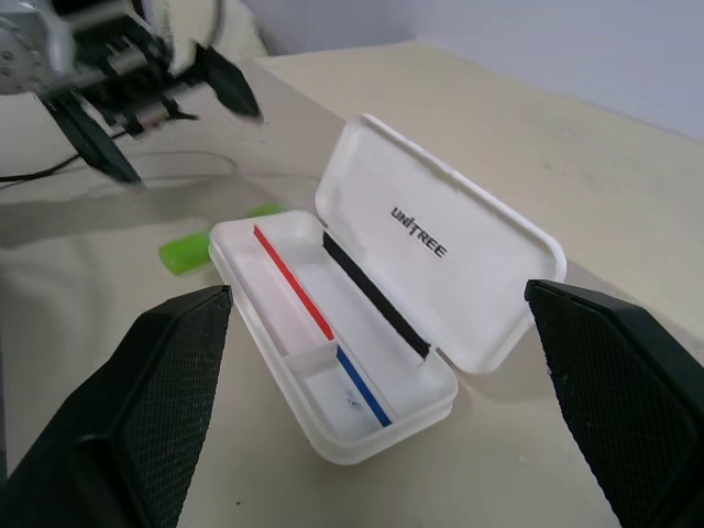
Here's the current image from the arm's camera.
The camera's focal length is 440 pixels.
Can you tell how far the white hard-plastic pencil case at pixel [441, 253] is from the camera? (Unit: inches) Return JSON. -> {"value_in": 9.5}
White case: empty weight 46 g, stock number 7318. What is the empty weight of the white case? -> 46 g
Which object, point [156, 407] or point [384, 459], has more distance to the camera? Return JSON. -> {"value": "point [384, 459]"}
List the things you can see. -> Open white case, green object, gripper fingers, another robotic gripper, black cable, pale surface, wall
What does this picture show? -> An open white plastic case marked UNITREE lies on a pale surface between two dark gripper fingers, with a bright green object behind it.
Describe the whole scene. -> An open white case with divided compartments and red, blue and black strips sits on a cream-coloured surface, with a bright green object partly hidden behind it. Two dark gripper fingers reach in from the lower left and right. Another robotic gripper with a black cable is at the upper left, and a pale wall is in the background.
What is the distance between the camera and point [145, 419]? (Unit: inches) Return JSON. -> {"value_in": 2.4}
